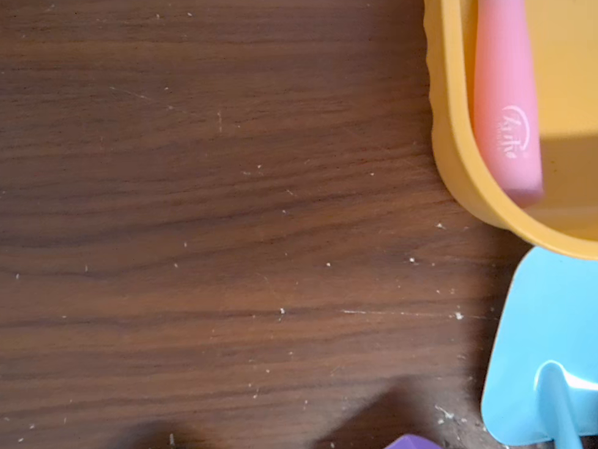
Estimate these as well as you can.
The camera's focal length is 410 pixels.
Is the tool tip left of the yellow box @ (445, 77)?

Yes.

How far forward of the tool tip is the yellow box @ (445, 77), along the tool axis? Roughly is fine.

About 0.07 m.

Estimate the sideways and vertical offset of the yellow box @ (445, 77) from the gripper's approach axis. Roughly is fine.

Right: 0.04 m, then up: 0.06 m.

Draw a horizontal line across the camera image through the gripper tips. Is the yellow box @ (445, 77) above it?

Yes.

